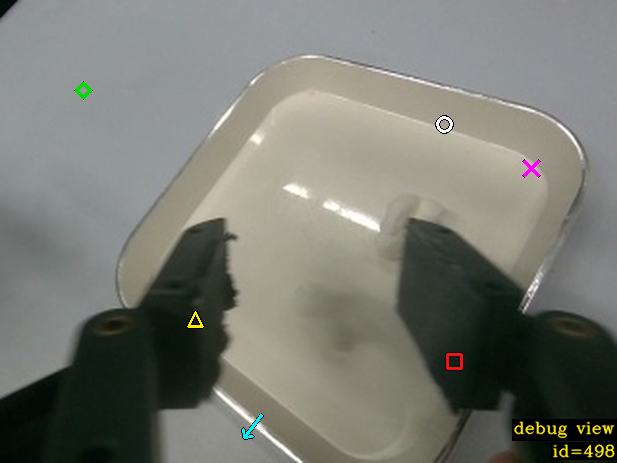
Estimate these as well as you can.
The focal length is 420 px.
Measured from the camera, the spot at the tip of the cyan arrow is 15.5 cm away.
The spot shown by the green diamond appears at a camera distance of 27.9 cm.
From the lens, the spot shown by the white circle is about 18.7 cm away.
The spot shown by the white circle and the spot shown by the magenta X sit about 3.9 cm from each other.
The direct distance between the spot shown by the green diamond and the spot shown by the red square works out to 29.7 cm.
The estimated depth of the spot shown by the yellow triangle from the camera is 7.1 cm.
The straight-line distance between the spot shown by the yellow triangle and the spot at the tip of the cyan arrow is 10.4 cm.
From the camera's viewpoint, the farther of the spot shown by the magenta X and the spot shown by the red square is the spot shown by the magenta X.
